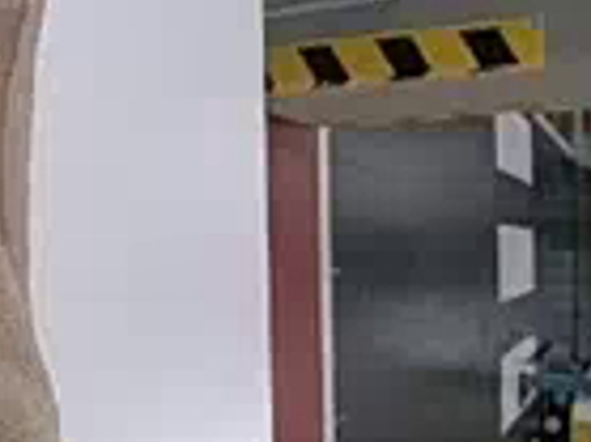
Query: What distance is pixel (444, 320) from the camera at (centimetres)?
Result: 498.3 centimetres
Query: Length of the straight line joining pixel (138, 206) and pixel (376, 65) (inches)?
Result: 69.9 inches
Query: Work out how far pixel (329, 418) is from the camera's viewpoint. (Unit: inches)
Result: 123.3 inches
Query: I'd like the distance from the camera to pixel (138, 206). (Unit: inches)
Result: 16.8 inches
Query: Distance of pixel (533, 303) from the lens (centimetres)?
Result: 838.9 centimetres
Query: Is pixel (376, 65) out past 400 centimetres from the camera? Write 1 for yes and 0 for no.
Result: 0
